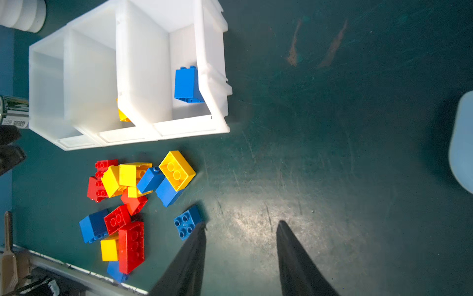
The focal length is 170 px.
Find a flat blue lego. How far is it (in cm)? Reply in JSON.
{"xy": [186, 222], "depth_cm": 24.3}
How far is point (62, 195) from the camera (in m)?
0.382
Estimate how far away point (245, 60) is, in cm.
23.8
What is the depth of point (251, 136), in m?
0.232
